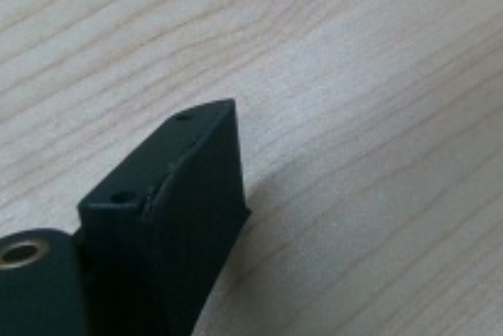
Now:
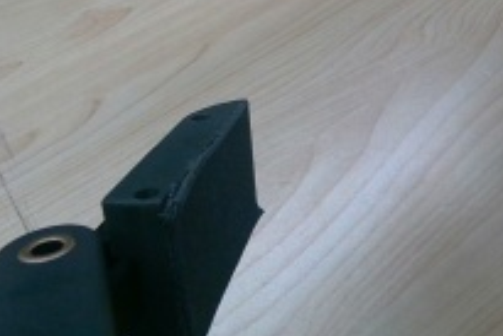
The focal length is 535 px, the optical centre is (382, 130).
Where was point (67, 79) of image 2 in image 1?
out of view
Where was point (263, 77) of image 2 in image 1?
out of view
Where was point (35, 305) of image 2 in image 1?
on the gripper
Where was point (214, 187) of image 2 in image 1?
on the gripper
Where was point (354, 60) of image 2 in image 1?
out of view
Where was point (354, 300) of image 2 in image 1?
out of view
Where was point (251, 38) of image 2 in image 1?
out of view
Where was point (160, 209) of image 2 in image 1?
on the gripper
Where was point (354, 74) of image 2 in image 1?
out of view
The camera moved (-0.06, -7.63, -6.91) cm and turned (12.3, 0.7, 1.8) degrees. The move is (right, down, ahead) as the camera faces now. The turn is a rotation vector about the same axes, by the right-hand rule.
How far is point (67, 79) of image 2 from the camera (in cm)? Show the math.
Match in image 1: out of view, so can't triangulate
Depth ~ 28.4 cm
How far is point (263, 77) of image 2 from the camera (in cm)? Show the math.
Match in image 1: out of view, so can't triangulate
Depth ~ 28.4 cm
